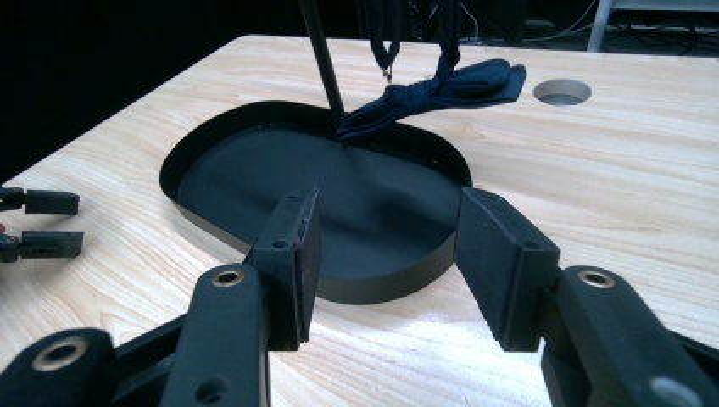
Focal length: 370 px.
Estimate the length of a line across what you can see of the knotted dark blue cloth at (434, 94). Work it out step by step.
Real span ~ 10.8 cm
Edge pixels: (346, 114), (524, 74)
Span in the image = sqrt((524 - 346)**2 + (114 - 74)**2) = 182 px
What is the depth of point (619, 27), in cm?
164.7
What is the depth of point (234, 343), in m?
0.055
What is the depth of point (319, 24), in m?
0.272
